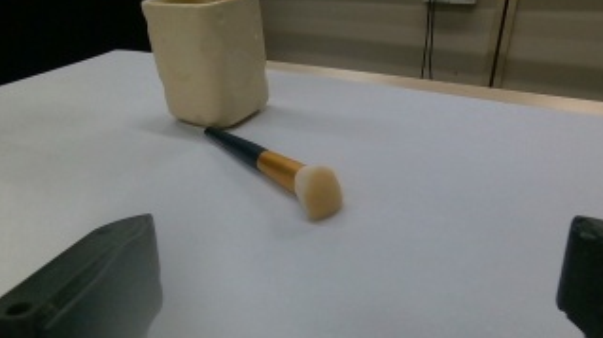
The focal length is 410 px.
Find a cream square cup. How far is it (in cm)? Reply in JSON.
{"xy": [206, 57], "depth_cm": 33.8}
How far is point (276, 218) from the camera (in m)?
0.266
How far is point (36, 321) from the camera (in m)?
0.055
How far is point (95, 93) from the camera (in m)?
0.488
